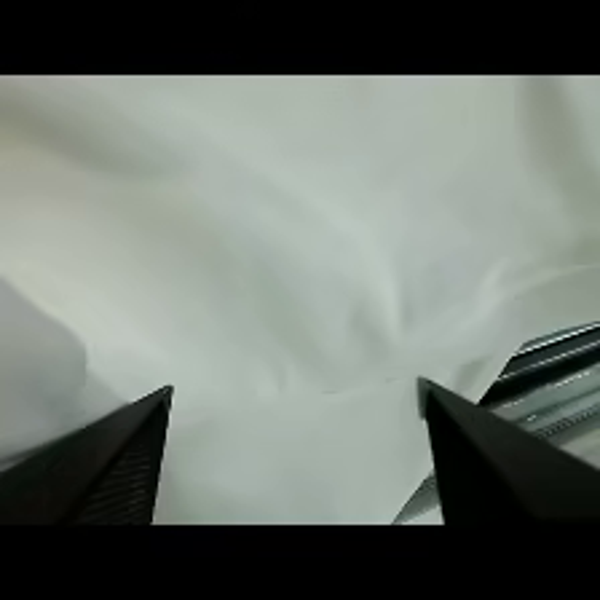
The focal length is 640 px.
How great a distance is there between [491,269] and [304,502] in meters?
0.147

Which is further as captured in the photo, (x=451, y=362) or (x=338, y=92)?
(x=451, y=362)

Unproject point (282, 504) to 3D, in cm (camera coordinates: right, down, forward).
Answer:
(0.1, 9.0, 29.7)

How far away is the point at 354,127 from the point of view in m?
0.256

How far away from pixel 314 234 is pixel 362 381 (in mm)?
78

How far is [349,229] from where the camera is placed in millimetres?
270

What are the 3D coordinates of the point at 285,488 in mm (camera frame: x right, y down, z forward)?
(2, 82, 295)

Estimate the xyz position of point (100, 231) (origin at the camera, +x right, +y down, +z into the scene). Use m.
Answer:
(-0.061, -0.027, 0.217)

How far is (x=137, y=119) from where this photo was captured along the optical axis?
0.212m

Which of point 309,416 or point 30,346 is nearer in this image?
point 30,346

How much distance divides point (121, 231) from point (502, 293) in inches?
7.97

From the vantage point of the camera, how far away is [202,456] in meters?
0.267

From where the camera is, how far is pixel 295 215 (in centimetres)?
25.5

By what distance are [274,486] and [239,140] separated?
15.3 cm

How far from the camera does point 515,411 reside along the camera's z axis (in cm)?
37.3

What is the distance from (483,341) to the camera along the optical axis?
33.5 cm

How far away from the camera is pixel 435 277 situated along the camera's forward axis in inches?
11.98

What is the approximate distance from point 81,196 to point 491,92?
0.611 ft

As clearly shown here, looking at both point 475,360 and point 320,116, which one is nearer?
point 320,116

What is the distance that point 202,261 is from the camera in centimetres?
24.0
